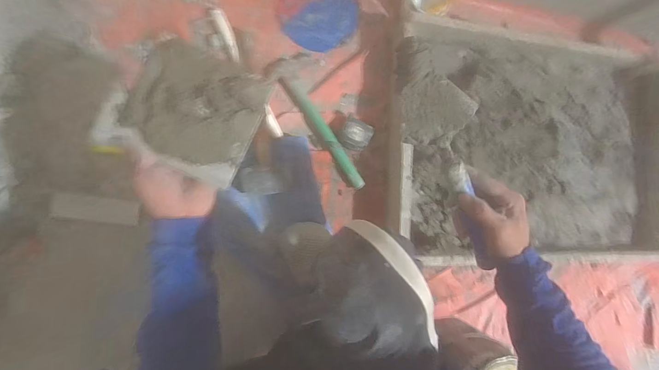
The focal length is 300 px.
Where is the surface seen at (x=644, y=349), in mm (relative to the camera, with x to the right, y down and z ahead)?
(881, 461, 835)

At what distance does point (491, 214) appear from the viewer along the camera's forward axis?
0.366 metres

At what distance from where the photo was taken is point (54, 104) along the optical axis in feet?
1.866

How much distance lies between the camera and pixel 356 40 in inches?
26.88

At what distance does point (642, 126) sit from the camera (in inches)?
30.94

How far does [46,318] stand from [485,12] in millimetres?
1208

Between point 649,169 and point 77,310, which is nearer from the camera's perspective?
point 77,310

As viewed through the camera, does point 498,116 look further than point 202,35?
Yes

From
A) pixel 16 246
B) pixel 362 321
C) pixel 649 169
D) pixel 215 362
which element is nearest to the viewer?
pixel 362 321

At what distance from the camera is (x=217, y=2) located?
62.7 cm

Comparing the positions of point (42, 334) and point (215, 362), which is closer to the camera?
point (215, 362)

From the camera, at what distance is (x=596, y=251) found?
0.758 m

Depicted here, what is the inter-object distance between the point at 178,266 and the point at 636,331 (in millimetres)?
1182

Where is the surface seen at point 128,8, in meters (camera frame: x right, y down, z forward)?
(-0.405, -0.356, 0.600)

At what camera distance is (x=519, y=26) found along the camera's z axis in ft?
2.572

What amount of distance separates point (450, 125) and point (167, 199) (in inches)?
14.01

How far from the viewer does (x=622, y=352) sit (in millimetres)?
820

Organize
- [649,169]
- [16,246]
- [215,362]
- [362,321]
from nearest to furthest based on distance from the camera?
[362,321], [215,362], [16,246], [649,169]

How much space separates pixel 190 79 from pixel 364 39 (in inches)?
18.43

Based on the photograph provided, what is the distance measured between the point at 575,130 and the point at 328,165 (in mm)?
666

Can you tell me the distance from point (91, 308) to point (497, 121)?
99.1cm

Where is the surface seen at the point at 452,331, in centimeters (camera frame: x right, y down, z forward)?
(26.7, 31.9, 65.0)

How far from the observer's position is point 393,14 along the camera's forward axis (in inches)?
27.64
